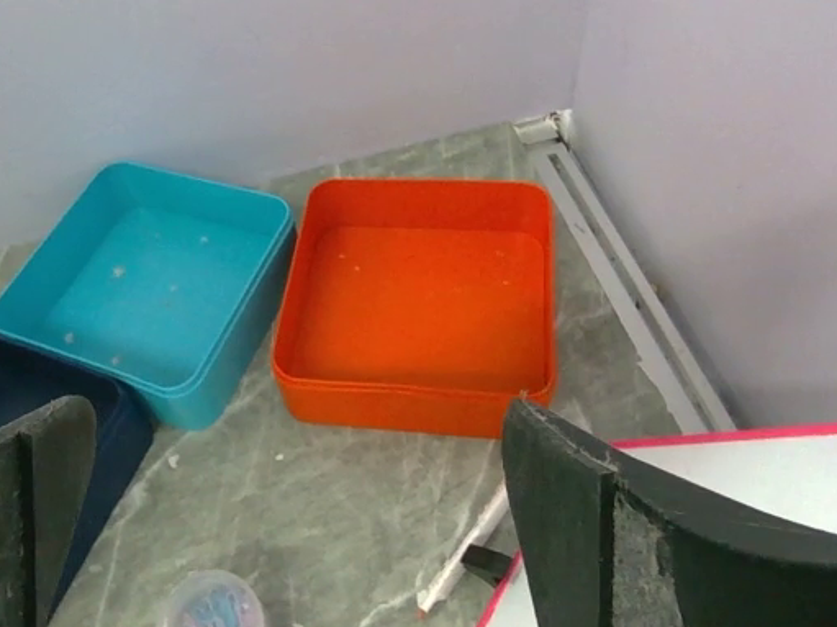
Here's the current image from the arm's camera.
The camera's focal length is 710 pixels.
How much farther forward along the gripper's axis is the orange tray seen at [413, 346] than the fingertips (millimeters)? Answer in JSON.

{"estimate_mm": 248}

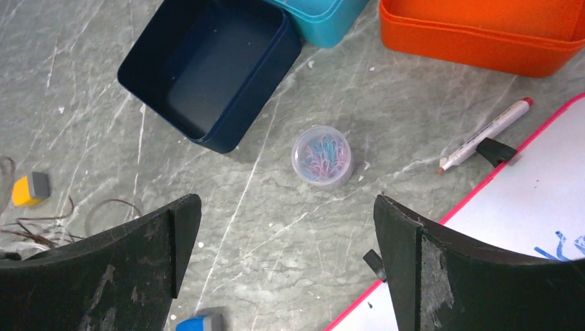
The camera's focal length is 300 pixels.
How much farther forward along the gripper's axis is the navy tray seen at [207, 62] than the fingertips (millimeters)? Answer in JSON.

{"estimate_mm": 301}

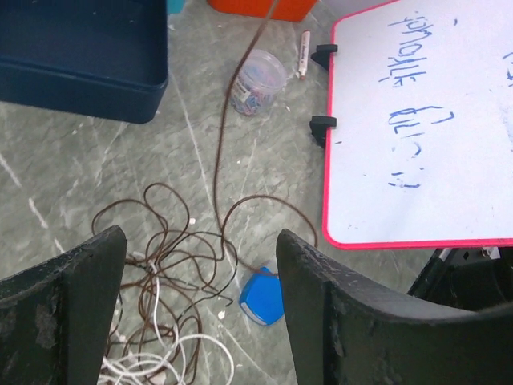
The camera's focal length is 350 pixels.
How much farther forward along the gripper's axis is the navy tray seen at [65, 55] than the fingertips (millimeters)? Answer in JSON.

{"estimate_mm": 266}

